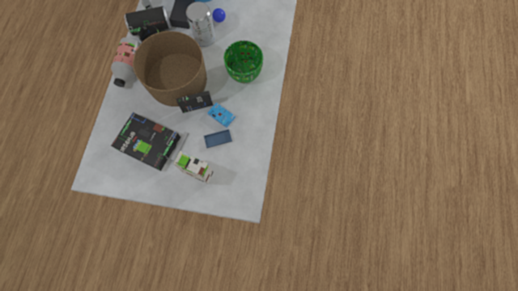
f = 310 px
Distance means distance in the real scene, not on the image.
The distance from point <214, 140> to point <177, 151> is 10.3 centimeters.
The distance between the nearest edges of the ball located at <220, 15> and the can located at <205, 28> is 2.9 centimeters.
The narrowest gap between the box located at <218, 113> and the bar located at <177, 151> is 7.7 centimeters.
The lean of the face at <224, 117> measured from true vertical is 89 degrees.
